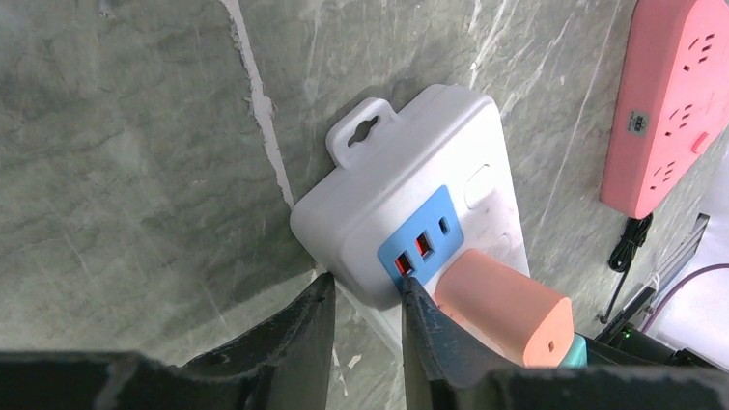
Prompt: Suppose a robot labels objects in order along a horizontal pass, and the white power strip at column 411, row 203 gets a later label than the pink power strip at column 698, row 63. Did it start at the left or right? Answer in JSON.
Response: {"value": "right"}

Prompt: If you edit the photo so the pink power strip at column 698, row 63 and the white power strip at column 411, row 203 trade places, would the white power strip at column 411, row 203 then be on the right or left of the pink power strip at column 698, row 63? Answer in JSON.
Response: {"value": "right"}

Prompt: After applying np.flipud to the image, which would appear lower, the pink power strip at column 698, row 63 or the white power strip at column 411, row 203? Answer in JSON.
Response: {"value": "the pink power strip"}

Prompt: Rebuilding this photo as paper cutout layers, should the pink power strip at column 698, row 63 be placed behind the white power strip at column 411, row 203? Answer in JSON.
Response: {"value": "yes"}

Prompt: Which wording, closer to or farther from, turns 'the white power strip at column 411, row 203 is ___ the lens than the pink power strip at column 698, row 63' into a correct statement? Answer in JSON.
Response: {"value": "closer to"}

